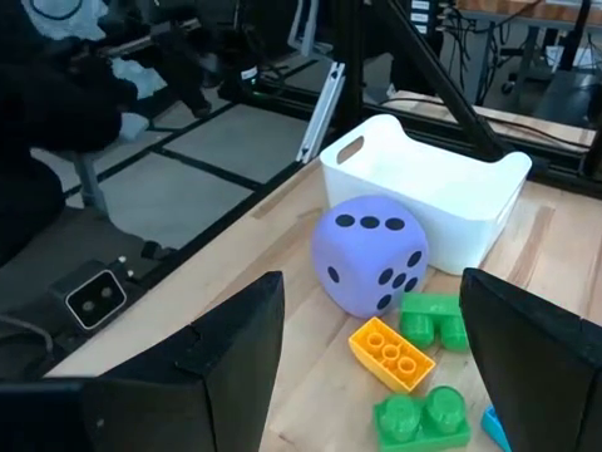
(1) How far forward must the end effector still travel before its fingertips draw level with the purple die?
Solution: 21.1 cm
